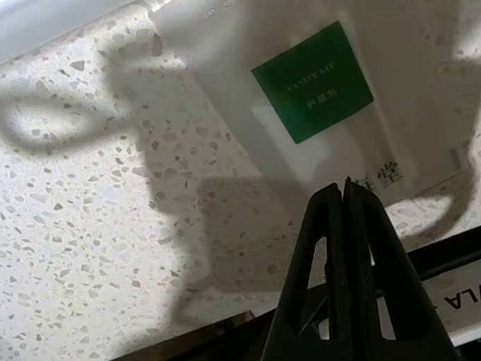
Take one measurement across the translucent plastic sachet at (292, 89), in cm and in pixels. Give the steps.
True size: about 6.7 cm
Edges: (223, 119), (422, 34)
Apparent size = sqrt((422 - 223)^2 + (119 - 34)^2) = 216 px
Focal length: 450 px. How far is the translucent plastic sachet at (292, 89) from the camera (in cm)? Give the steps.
Depth = focal length * true size / apparent size = 450 * 6.7 / 216 = 14.0 cm
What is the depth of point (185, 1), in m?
0.124
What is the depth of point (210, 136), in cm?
15.0
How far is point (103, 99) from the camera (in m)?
0.138
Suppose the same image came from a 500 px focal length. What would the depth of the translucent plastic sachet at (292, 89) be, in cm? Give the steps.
Depth = focal length * true size / apparent size = 500 * 6.7 / 216 = 15.5 cm
